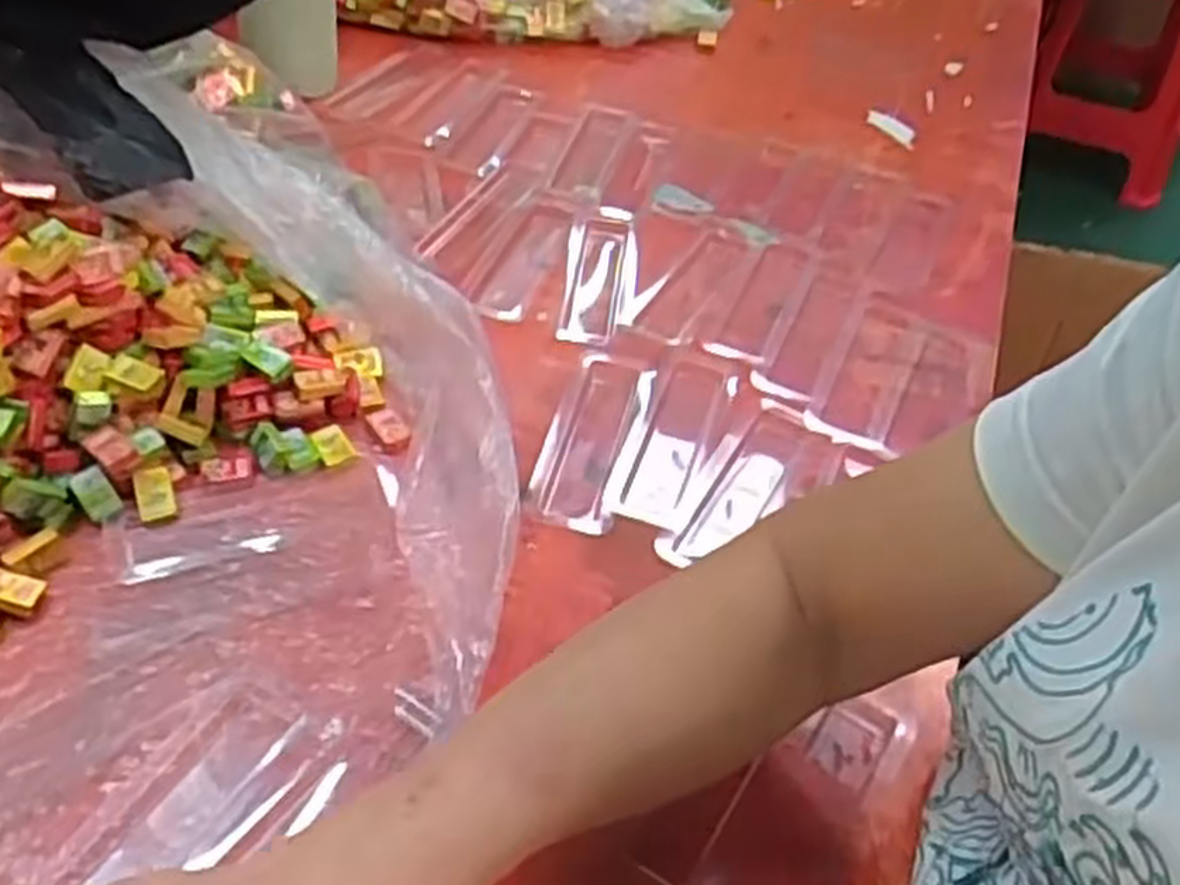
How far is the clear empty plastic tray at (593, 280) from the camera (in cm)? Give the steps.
Edges: (602, 218), (585, 344)
Real size ≈ 8.3 cm
Size in pixels = sqrt((602 - 585)^2 + (344 - 218)^2) = 127 px
Focal length ≈ 1090 px
Depth = focal length * real size / size in pixels = 1090 * 8.3 / 127 = 71.2 cm
